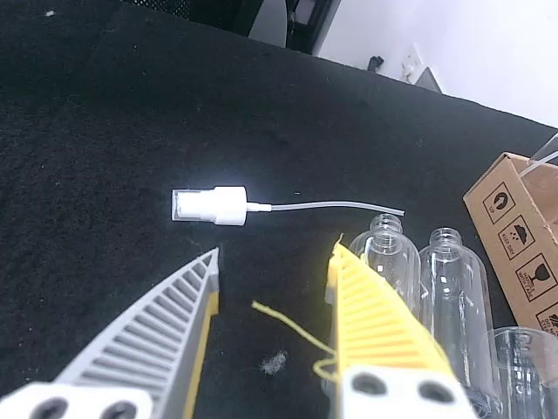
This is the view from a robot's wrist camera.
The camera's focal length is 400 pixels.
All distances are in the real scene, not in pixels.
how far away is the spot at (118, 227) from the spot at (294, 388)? 4.8 in
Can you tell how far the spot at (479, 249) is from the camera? 11.4 in
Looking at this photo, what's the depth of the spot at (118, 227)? 8.5 in
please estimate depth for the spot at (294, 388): 7.4 in
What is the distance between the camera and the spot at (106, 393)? 2.7 in
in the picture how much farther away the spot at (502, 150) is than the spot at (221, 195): 6.4 in
